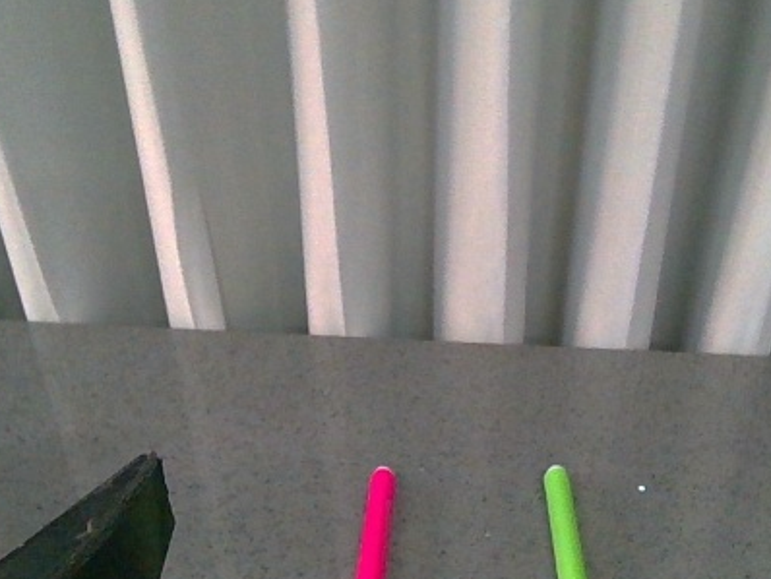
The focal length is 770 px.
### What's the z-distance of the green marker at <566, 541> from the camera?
43.5 cm.

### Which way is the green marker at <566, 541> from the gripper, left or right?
Right.

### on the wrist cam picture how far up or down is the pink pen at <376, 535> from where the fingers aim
Down 26.3 cm.

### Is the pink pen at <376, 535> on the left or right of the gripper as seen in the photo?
Left.

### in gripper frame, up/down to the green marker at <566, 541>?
Down 26.3 cm.

